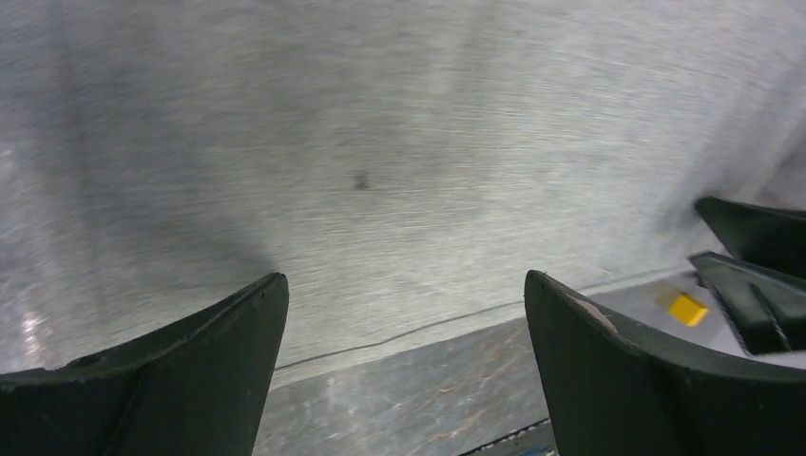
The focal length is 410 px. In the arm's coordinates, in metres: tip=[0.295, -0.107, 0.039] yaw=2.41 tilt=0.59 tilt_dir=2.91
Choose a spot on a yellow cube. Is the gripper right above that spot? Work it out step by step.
Yellow cube: at (686, 309)
Going straight down, the gripper lands at: (368, 238)
Error right in the picture ≈ 0.368 m
Error up in the picture ≈ -0.230 m
Picture right, in the arm's axes = (cos(yaw), sin(yaw)) = (cos(2.41), sin(2.41)) = (-0.744, 0.668)
Picture up, in the arm's axes = (-sin(yaw), cos(yaw)) = (-0.668, -0.744)
Move = error right × picture right + error up × picture up = 0.368 × (-0.744, 0.668) + (-0.230) × (-0.668, -0.744) = (-0.120, 0.417) m
Goal = tip + move = (0.295, -0.107) + (-0.120, 0.417) = (0.175, 0.310) m
Distance to move = √((-0.120)² + 0.417²) = 0.434 m
Lined up (within 0.02 m)? 0.434 ≥ 0.02, so no
